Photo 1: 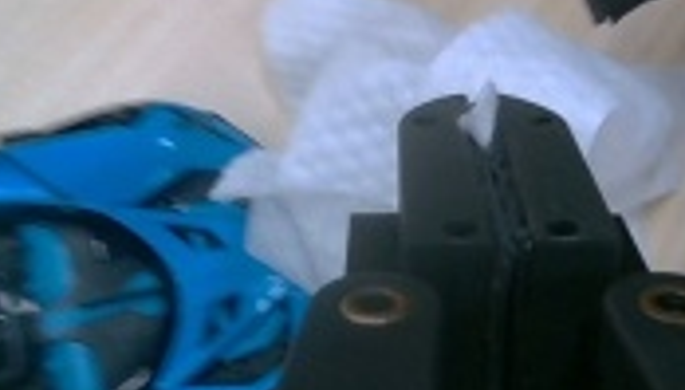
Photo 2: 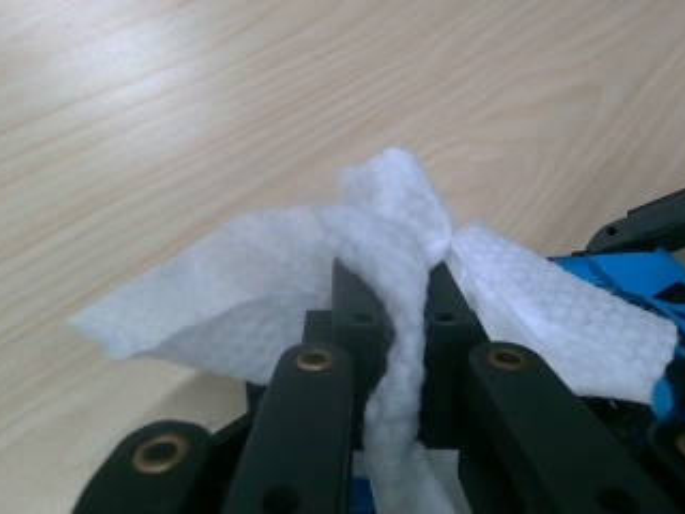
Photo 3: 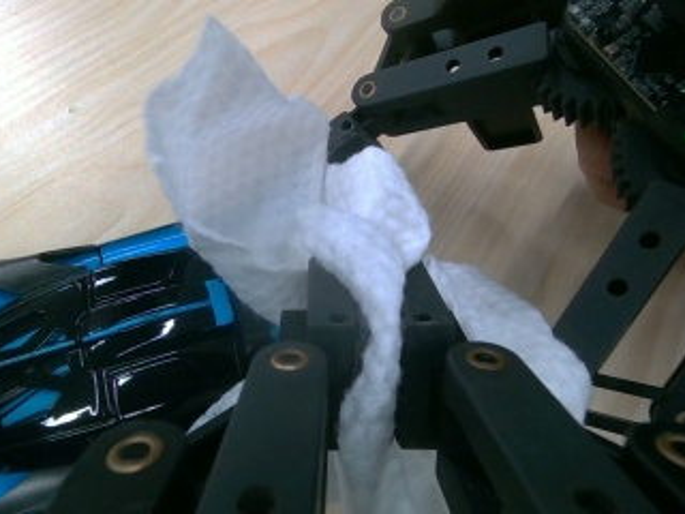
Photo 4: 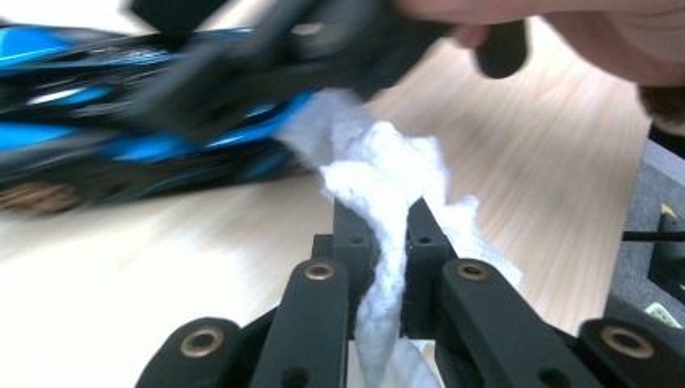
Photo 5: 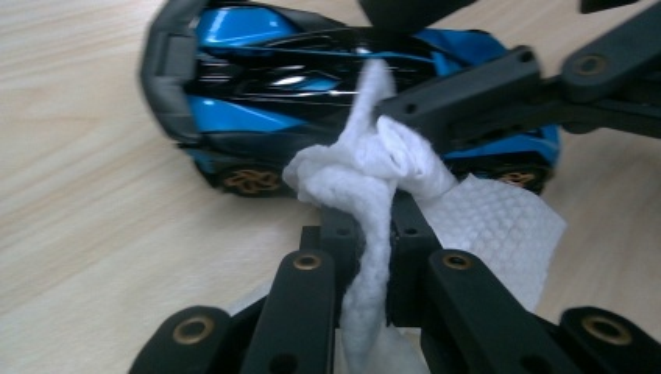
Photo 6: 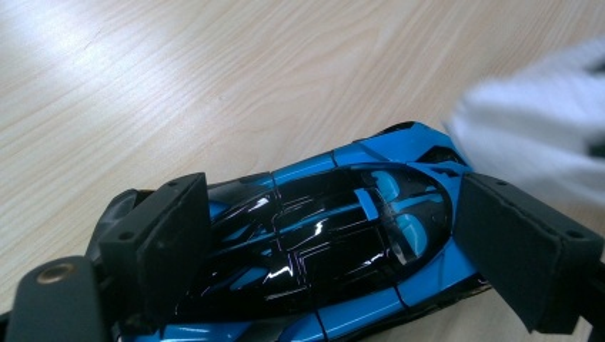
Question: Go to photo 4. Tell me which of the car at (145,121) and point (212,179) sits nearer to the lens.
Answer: The car at (145,121).

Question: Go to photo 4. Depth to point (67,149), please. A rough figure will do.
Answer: ~10 cm.

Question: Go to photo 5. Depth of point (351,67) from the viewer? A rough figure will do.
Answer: ~11 cm.

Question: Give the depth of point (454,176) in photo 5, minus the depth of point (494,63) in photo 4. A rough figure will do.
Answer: -4 cm.

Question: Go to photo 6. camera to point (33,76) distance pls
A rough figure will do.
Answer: ~21 cm.

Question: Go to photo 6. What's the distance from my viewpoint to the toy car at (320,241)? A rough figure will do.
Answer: ~8 cm.

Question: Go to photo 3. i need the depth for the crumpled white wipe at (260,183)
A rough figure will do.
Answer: ~9 cm.

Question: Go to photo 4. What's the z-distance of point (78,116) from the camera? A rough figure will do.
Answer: ~11 cm.

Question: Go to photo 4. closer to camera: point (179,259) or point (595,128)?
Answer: Point (179,259).

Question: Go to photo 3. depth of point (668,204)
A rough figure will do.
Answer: ~9 cm.

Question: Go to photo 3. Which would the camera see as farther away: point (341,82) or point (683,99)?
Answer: Point (341,82).

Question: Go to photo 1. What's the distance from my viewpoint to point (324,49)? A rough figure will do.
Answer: ~19 cm.

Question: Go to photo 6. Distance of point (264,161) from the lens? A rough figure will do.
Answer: ~15 cm.

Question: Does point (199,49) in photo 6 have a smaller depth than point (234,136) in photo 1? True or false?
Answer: False.

